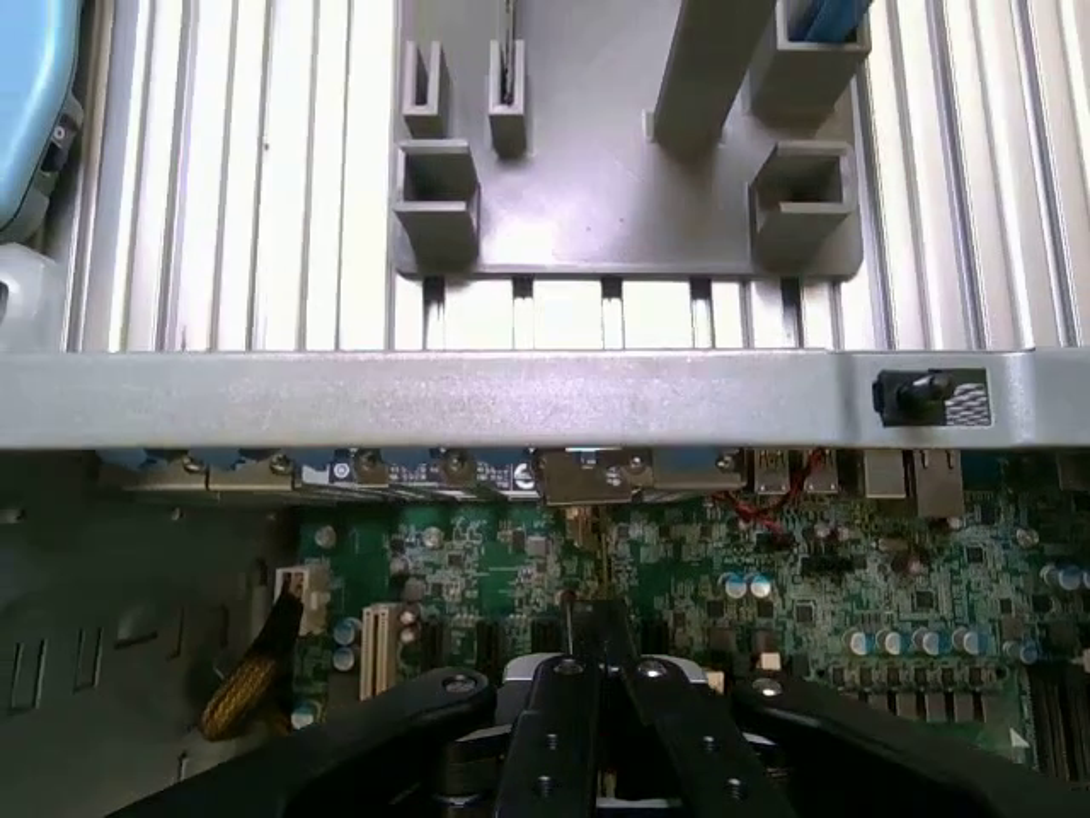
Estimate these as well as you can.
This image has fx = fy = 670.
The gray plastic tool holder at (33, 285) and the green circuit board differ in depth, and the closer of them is the gray plastic tool holder.
